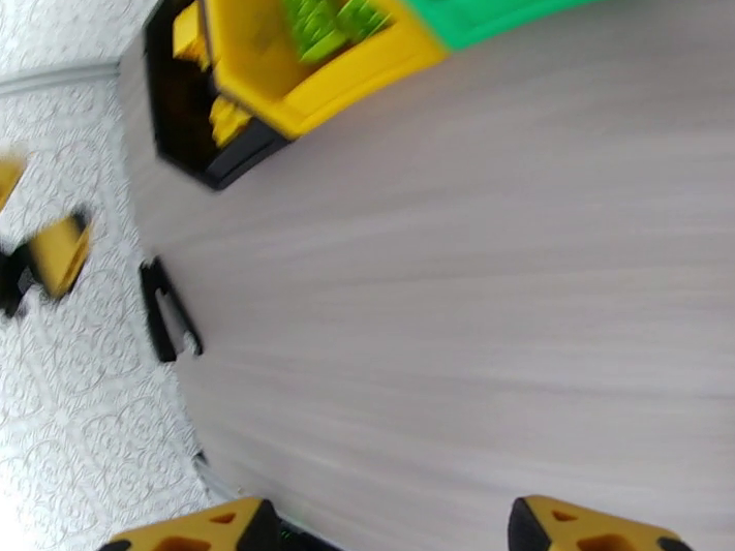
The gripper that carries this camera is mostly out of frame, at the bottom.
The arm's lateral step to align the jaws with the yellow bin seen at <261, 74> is 8.7 cm to the left.
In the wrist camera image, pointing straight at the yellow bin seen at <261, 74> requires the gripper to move up.
